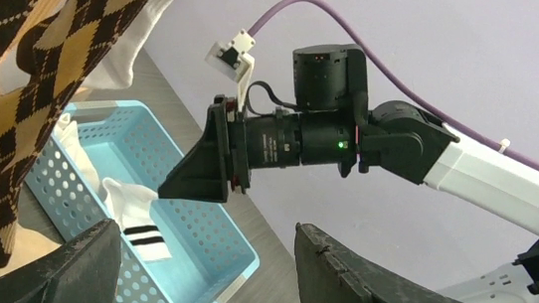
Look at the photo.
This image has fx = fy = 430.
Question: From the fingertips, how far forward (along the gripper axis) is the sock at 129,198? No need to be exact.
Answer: about 26 centimeters

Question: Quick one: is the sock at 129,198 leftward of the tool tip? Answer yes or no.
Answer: yes

